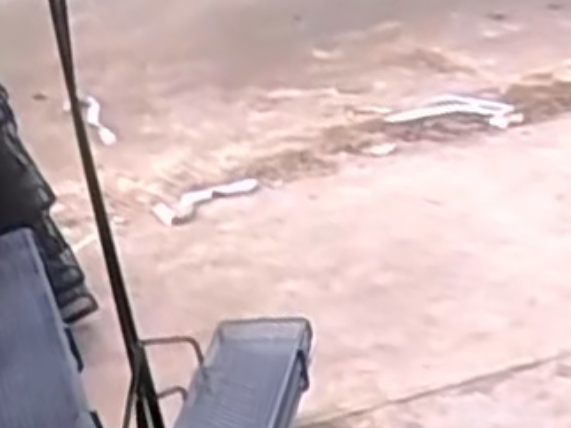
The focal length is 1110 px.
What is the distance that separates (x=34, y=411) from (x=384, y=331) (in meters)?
0.954

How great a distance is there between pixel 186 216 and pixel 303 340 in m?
1.166

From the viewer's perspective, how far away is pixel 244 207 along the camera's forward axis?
2.852m

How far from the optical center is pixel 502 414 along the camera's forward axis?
1.786 meters

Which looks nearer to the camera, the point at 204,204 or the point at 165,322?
the point at 165,322

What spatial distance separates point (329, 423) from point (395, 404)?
0.120 meters

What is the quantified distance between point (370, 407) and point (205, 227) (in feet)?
3.420

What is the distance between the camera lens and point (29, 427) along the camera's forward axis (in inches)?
51.10

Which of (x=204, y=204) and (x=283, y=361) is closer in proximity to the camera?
(x=283, y=361)

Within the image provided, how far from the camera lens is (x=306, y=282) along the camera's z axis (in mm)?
2401

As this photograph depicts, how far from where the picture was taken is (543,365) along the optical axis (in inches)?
74.25

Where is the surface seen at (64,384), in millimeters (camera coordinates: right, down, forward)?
(-280, 216, 1394)

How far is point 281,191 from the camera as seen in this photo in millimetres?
2894

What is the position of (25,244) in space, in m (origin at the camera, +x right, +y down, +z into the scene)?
(-0.412, 0.049, 1.761)

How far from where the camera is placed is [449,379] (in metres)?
1.851

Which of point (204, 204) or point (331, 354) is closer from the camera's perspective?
point (331, 354)

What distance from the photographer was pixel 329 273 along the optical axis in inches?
93.62

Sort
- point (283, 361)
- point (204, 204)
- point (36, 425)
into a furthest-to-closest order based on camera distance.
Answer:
point (204, 204) > point (283, 361) > point (36, 425)

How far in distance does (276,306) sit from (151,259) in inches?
16.55

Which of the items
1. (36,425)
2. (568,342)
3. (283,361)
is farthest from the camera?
(568,342)

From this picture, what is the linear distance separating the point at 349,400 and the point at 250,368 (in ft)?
0.691

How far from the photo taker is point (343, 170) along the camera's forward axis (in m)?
2.961

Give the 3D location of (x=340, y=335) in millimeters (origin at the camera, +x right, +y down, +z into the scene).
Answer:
(106, 234, 2128)
